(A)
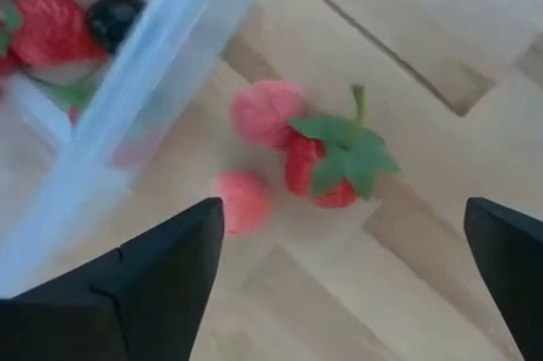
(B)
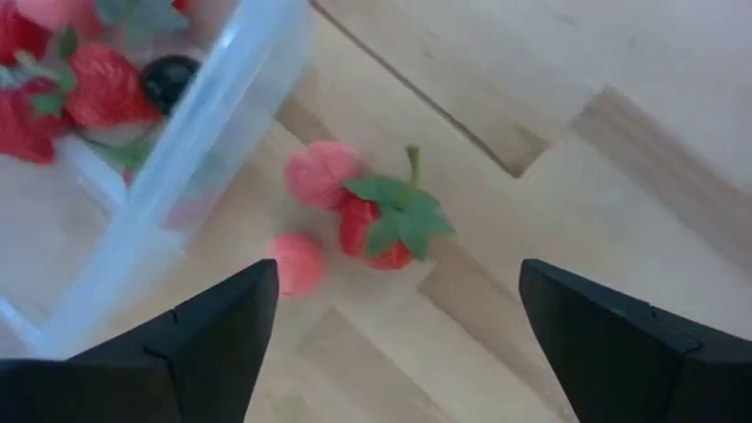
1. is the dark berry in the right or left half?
Left.
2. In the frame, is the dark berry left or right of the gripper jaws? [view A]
Left.
